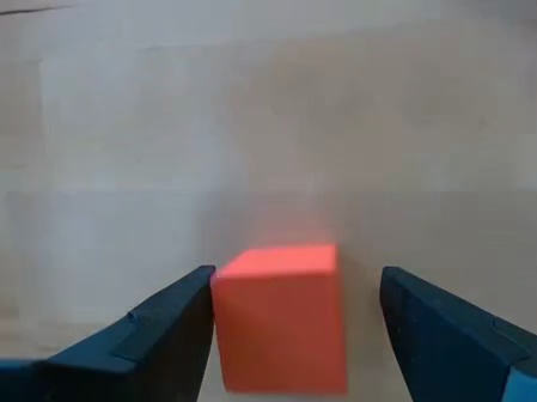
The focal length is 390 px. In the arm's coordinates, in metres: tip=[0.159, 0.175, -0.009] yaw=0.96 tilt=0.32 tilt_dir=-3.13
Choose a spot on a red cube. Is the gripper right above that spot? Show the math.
Red cube: pixel (280, 317)
Spot straight below the gripper: (306, 286)
Error right in the picture ≈ -0.005 m
Error up in the picture ≈ -0.002 m
Picture right, in the arm's axes = (cos(yaw), sin(yaw)) = (cos(0.96), sin(0.96)) = (0.574, 0.819)
Picture up, in the arm's axes = (-sin(yaw), cos(yaw)) = (-0.819, 0.574)
Move = error right × picture right + error up × picture up = -0.005 × (0.574, 0.819) + (-0.002) × (-0.819, 0.574) = (-0.001, -0.005) m
Target = tip + move = (0.159, 0.175) + (-0.001, -0.005) = (0.158, 0.170) m
Length of the move = √((-0.001)² + (-0.005)²) = 0.005 m
Lined up (within 0.02 m)? 0.005 < 0.02, so yes
